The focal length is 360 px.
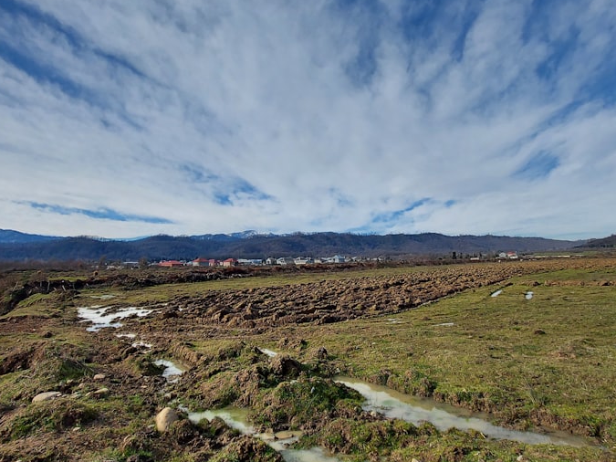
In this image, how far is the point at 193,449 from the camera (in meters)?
8.51

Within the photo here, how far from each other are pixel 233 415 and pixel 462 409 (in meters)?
6.58

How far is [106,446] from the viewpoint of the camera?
829 centimetres

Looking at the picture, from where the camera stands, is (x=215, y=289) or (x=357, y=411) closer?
(x=357, y=411)

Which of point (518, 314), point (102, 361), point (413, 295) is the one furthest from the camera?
point (413, 295)

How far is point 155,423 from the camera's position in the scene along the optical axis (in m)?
9.78

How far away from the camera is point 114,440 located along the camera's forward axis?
28.2 ft

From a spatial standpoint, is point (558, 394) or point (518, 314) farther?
point (518, 314)

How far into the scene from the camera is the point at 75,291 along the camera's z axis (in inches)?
2263

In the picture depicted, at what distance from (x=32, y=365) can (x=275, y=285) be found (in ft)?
153

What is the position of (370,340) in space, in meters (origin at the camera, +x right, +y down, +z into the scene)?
(3.22, 5.60, 18.59)

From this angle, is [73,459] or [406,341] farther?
[406,341]

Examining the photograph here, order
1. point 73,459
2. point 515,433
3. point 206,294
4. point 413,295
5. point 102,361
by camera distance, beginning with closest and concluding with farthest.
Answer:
point 73,459
point 515,433
point 102,361
point 413,295
point 206,294

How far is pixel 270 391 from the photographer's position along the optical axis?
11.1 meters

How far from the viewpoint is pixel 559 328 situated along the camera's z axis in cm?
1950

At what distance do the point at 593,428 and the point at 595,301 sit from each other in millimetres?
24221

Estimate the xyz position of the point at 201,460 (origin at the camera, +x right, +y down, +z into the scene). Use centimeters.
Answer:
(-226, 490, 800)

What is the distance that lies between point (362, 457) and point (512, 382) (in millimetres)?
6365

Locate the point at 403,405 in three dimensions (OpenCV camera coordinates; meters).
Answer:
(2.91, 5.28, 11.07)

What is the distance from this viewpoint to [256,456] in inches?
310

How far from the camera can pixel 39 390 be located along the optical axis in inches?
446

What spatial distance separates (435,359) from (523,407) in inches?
183

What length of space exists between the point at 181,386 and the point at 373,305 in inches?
860
